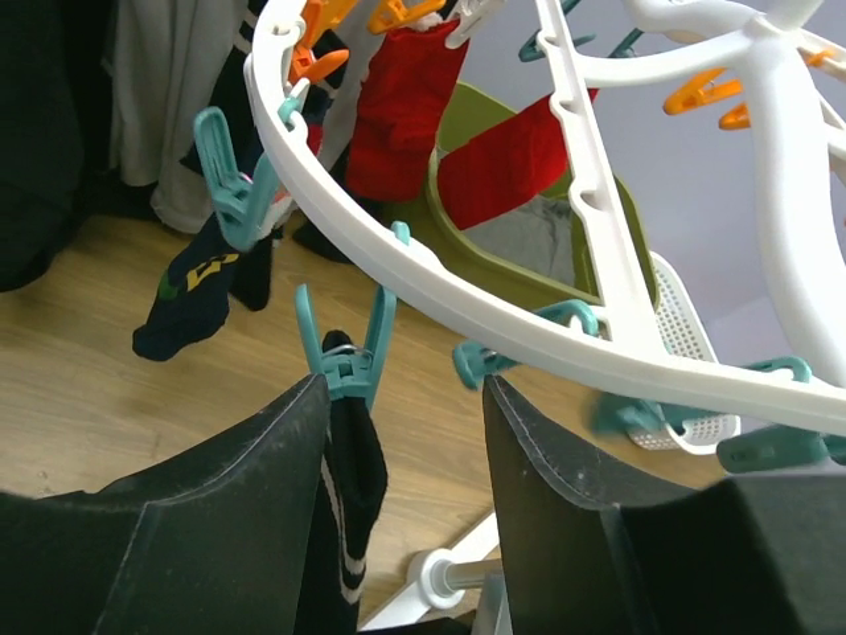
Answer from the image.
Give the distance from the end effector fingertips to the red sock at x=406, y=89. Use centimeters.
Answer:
33.8 centimetres
